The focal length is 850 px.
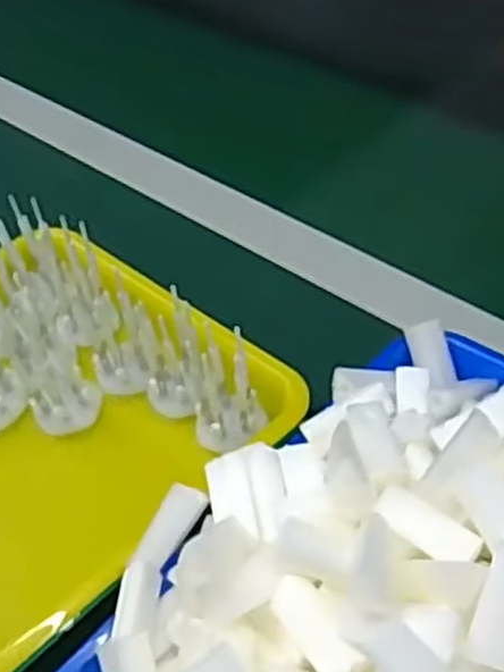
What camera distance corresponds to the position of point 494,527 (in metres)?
0.323

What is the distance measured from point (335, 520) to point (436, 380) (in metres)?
0.123

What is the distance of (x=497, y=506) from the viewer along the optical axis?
1.063 feet

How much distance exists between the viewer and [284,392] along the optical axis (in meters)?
0.454

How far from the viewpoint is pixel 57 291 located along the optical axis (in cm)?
52.6

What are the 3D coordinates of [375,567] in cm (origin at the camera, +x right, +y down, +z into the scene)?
(4.9, 9.1, 32.4)

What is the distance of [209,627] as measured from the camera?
0.325 metres

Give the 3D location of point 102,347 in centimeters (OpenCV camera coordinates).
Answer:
(-8.5, 0.9, 49.8)

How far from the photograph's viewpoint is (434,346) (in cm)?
45.4

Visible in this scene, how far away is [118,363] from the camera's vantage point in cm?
49.4

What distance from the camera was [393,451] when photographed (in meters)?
0.374

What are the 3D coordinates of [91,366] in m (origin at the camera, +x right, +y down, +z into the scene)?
(-0.092, 0.019, 0.497)

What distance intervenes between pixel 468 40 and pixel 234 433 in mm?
521

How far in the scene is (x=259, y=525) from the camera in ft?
1.205

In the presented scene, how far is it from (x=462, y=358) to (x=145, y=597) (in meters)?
0.212
